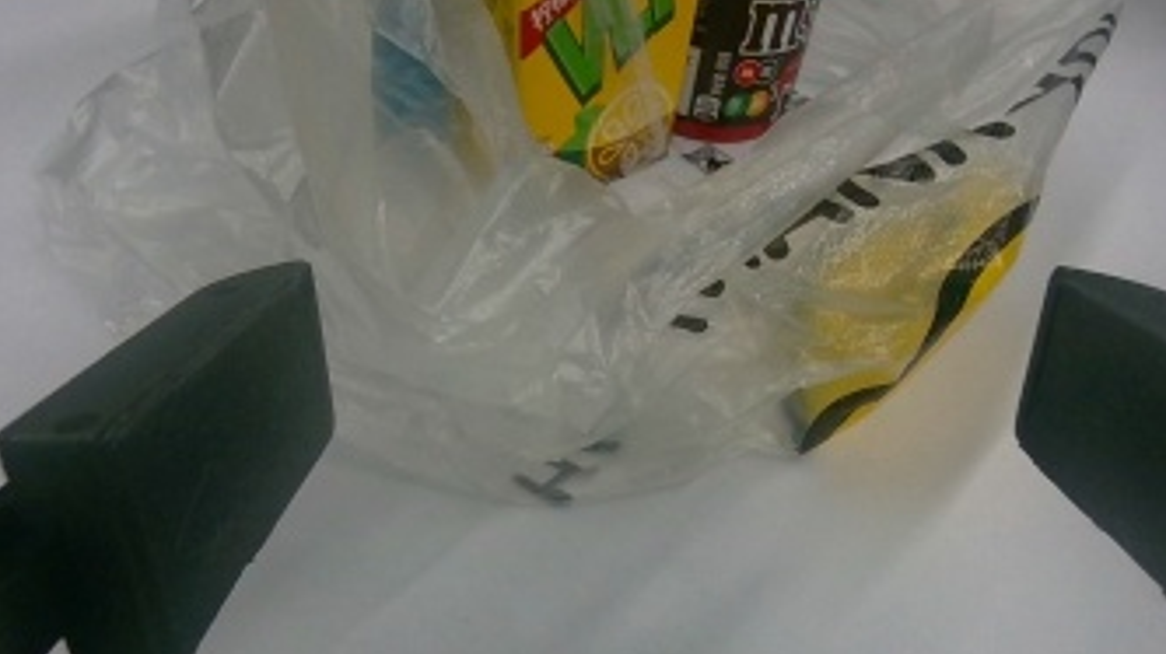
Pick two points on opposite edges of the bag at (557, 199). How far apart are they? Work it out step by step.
True span ~ 25.6 cm
Edges: (50, 199), (1034, 199)
Span in pixels = 1034 - 50 = 984 px
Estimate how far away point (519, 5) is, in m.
0.192
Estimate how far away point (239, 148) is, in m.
0.170
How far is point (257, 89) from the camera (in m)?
0.174
